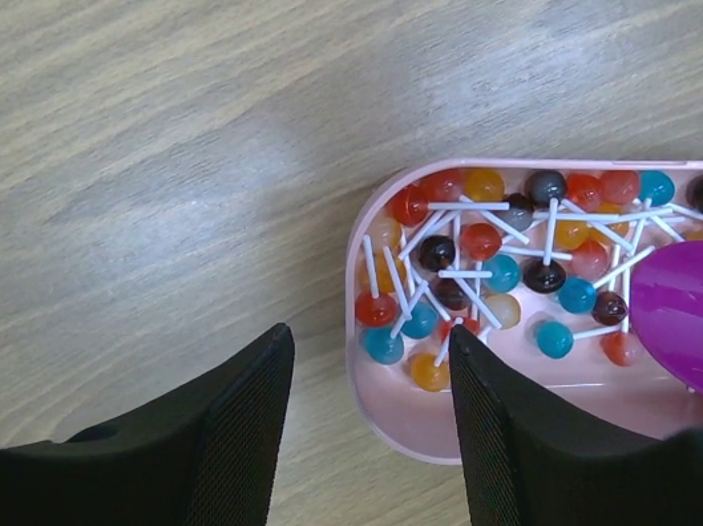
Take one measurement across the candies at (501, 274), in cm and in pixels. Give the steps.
Actual size ≈ 1.4 cm
Edges: (501, 254), (501, 292)
Size in pixels = 292 - 254 = 38 px
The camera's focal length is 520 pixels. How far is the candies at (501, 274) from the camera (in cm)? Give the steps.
Depth = focal length * actual size / size in pixels = 520 * 1.4 / 38 = 19.2 cm
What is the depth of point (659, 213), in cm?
19.9
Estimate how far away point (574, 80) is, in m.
0.197
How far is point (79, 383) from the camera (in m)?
0.200
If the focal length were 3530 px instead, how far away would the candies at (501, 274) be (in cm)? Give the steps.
Depth = focal length * actual size / size in pixels = 3530 * 1.4 / 38 = 130.1 cm
